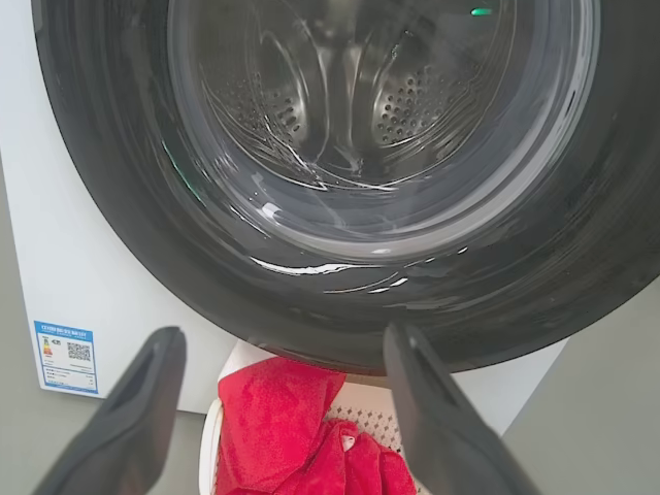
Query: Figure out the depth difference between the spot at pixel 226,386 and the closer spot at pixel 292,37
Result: The depth of the spot at pixel 226,386 exceeds that of the spot at pixel 292,37 by 3.2 inches.
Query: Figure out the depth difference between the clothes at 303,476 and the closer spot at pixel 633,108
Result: The depth of the clothes at 303,476 exceeds that of the spot at pixel 633,108 by 5.2 inches.
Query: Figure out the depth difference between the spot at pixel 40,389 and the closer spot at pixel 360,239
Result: The depth of the spot at pixel 40,389 exceeds that of the spot at pixel 360,239 by 6.1 inches.
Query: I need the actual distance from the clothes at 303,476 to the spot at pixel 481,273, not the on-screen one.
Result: distance from the clothes at 303,476 to the spot at pixel 481,273 is roughly 10.6 inches
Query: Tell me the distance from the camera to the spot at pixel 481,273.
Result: The spot at pixel 481,273 has a depth from the camera of 17.7 inches.
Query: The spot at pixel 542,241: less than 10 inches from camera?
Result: nope
